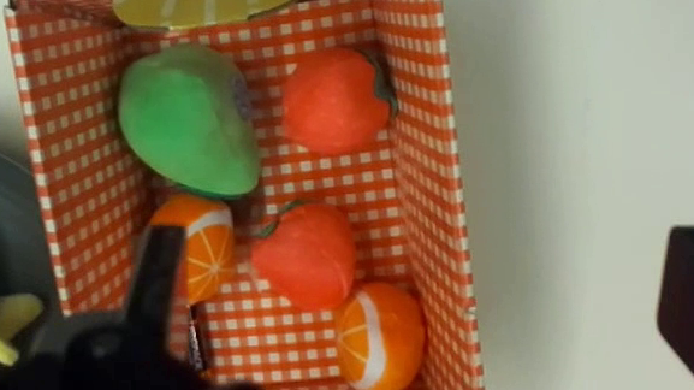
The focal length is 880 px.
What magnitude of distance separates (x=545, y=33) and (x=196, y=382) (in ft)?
1.274

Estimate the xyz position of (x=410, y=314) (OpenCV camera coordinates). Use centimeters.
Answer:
(3.1, 6.0, 45.5)

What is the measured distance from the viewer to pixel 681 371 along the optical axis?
1.689ft

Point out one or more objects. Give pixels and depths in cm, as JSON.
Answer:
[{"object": "green pear plush toy", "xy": [188, 119], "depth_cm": 40.3}]

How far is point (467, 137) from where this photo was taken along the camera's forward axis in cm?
47.7

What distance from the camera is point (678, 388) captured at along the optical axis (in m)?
0.518

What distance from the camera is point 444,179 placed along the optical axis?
1.260ft

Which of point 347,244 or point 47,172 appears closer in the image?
point 47,172

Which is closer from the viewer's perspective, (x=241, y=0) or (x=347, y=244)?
(x=241, y=0)

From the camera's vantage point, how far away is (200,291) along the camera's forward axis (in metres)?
0.441

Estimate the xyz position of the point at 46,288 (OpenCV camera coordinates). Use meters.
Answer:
(-0.170, 0.053, 0.487)

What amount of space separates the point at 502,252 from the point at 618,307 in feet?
0.232

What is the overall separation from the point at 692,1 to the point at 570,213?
123 mm

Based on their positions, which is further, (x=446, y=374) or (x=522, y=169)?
(x=522, y=169)

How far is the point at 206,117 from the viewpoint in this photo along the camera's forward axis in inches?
15.90

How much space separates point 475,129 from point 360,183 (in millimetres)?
67

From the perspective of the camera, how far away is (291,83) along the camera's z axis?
0.421m

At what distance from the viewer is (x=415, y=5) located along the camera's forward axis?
369mm
